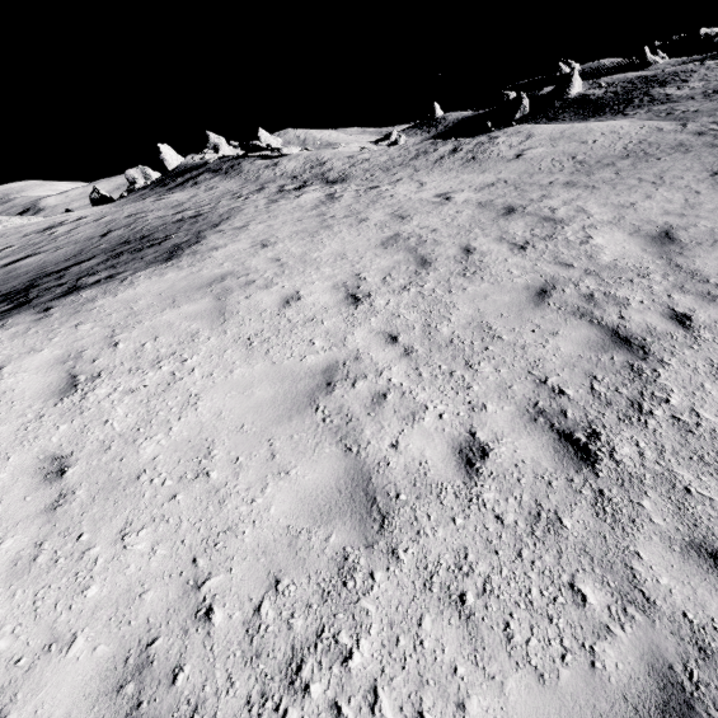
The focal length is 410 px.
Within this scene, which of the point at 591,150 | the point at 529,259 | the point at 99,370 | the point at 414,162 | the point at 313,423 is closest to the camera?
the point at 313,423

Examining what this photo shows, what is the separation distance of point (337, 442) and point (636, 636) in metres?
2.82

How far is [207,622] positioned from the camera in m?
2.95

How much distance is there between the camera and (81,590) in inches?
127

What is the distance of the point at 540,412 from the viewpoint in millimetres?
4407

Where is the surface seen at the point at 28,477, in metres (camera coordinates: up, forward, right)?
(-1.17, 4.13, -3.24)

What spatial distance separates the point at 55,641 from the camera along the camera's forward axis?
2.94 metres

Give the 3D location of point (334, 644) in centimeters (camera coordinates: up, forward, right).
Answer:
(-196, 275, -16)

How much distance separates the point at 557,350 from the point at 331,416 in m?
3.14

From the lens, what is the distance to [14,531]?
145 inches

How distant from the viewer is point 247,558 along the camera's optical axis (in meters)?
3.30

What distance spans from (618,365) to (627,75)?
67691 millimetres

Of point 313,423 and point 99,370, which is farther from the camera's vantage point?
point 99,370

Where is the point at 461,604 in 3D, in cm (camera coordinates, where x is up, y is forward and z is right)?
(-178, 287, 75)

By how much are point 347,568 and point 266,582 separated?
0.63 m

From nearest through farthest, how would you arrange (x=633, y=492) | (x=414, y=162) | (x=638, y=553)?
(x=638, y=553) < (x=633, y=492) < (x=414, y=162)

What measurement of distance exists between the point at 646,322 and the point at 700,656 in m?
4.43

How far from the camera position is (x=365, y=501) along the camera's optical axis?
11.9 ft

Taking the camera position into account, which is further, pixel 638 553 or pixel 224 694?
pixel 638 553

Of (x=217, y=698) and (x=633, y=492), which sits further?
(x=633, y=492)

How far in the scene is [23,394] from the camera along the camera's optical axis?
16.6 ft

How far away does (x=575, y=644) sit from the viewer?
103 inches

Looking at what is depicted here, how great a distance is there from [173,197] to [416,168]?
44.5 feet
